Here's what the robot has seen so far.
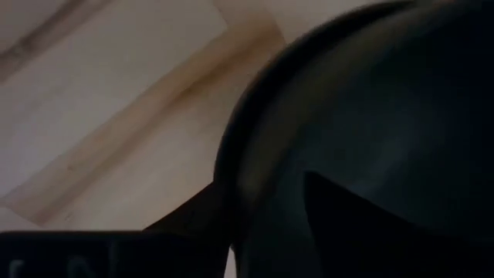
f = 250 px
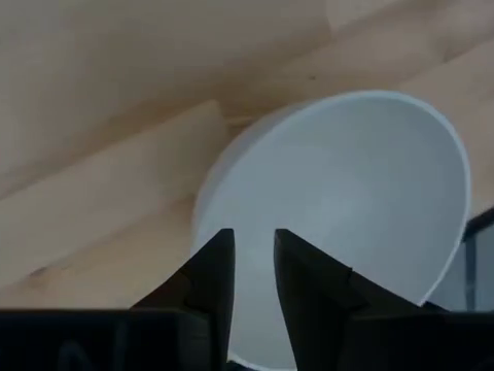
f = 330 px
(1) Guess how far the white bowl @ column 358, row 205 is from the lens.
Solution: around 22.2 cm
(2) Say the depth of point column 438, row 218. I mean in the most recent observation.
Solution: around 20.0 cm
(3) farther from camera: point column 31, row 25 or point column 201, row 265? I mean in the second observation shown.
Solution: point column 31, row 25
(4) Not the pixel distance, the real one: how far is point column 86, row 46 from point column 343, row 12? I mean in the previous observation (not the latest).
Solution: around 15.1 cm
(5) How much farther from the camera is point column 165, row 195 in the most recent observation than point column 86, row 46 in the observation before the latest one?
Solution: 7.4 cm
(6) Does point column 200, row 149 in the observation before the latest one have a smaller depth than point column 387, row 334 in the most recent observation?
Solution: no
